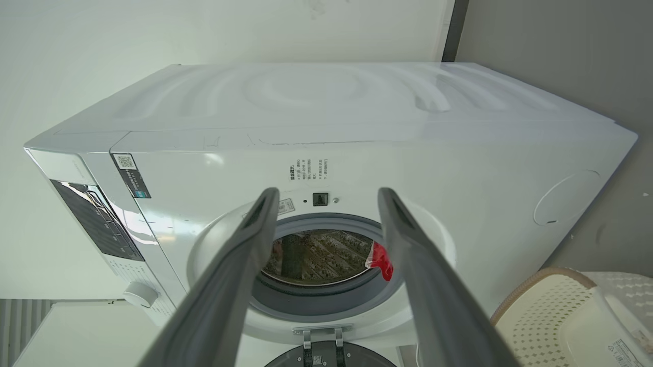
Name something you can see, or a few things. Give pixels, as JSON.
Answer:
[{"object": "clothes", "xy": [382, 257]}]

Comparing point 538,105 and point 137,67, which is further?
point 137,67

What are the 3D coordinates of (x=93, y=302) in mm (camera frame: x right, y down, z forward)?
(-1253, 660, 1302)

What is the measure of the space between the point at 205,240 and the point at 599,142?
591 mm

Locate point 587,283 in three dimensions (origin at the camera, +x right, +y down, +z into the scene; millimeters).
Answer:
(339, 134, 307)

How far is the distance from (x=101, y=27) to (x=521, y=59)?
1142 millimetres

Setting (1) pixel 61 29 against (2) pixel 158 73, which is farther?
(1) pixel 61 29

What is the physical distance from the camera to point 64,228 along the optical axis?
1.036m

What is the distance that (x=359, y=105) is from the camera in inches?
16.23

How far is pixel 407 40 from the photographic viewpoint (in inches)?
31.48

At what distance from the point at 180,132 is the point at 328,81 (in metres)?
0.329

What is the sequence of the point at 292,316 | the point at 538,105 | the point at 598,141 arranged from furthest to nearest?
the point at 292,316 > the point at 538,105 > the point at 598,141

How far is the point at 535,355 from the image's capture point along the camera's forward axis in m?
0.479

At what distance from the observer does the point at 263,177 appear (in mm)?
315

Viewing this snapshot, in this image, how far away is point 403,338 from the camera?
63.0cm

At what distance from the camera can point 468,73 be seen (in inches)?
25.27

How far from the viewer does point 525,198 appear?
0.381 metres

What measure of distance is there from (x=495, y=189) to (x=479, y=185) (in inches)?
1.24
